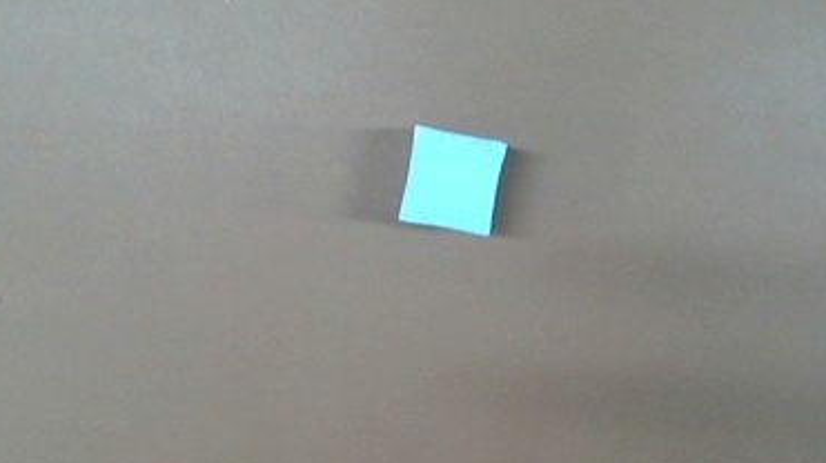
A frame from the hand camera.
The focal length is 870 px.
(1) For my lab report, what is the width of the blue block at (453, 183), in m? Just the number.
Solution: 0.056
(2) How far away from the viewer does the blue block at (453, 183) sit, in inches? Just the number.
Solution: 21.4
